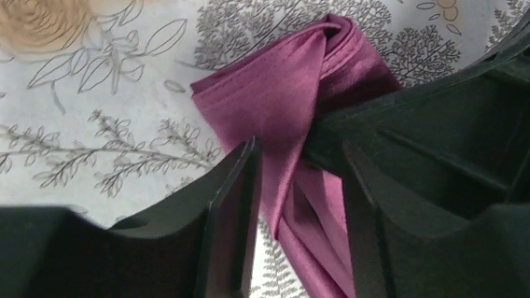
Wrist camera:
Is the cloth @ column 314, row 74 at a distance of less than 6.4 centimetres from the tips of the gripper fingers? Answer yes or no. yes
